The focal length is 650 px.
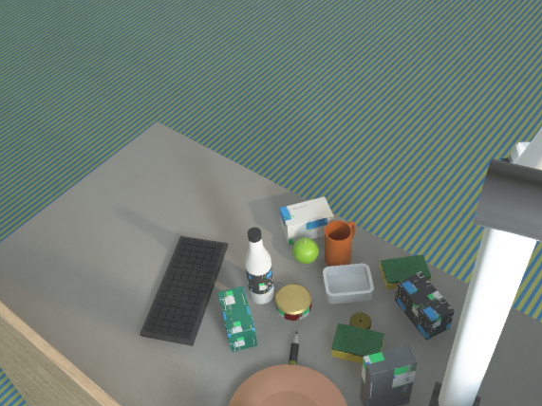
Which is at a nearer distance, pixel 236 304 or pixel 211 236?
pixel 236 304

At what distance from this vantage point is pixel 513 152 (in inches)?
48.02

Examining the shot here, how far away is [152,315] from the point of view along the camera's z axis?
1536mm

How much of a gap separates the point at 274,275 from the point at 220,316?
0.565 ft

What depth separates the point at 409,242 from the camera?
2.811m

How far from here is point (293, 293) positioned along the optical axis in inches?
60.38

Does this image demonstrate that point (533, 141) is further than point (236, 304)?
No

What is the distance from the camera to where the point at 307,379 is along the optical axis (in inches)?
55.42

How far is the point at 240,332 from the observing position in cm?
142.7

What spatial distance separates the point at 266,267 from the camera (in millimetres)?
1465

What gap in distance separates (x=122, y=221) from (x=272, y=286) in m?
0.488

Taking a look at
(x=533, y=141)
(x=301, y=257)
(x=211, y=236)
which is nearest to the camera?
(x=533, y=141)

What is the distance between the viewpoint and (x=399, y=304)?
1.530 m

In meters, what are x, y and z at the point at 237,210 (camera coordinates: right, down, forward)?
(-0.091, 0.020, 1.770)

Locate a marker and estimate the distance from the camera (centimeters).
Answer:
[294,351], 145.0 centimeters

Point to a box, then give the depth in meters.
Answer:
(306, 219), 1.639 meters

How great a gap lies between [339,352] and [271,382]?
0.161 meters

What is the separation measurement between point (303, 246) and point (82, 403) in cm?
62.7

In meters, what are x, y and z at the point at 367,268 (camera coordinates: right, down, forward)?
(0.231, 0.158, 1.573)

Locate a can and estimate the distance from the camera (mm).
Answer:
(293, 302), 1518 mm
